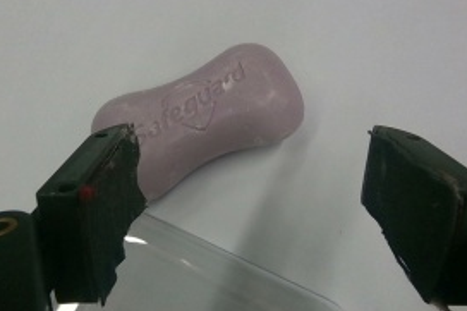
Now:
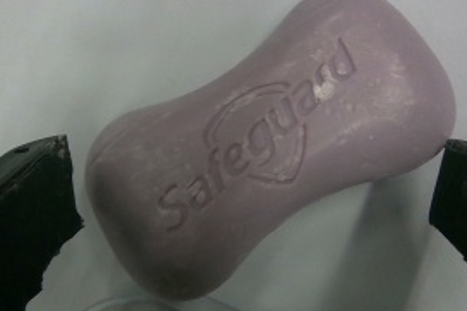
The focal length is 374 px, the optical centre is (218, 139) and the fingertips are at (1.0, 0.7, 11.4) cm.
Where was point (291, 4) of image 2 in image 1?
[220, 50]
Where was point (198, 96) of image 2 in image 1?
[162, 86]
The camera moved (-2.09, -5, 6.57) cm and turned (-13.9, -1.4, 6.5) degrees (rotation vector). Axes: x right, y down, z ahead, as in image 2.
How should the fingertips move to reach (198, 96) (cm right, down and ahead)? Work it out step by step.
Match in image 1: (162, 86)
Lens distortion: small
With the camera's turn undone = (162, 86) rotated by (13.9, 1.4, -6.5) degrees = (157, -4)
Disparity in y = -4 - 96 = -100 px
Pixels from centre = -4 - 139 = -143 px
Depth = (focal length · move down - pixels from centre · move ahead) / disparity = (374 · (-5) - (-143) · 6.57) / (-100) = (-1870 - (-939.51)) / (-100) = -930.49 / (-100) = 9.3 cm
Right of the camera = (x - centre x) · depth / focal length = (198 - 218) · 9.3 / 374 = -0.5 cm
Down from the camera = (y - centre y) · depth / focal length = (96 - 139) · 9.3 / 374 = -1.1 cm
From the fingertips = (right, down, depth) - fingertips = (-0.5, -1.1, 9.3) - (1.0, 0.7, 11.4) = (-1.5, -1.8, -2.1) cm
Would closing now pinch that exact spot? no
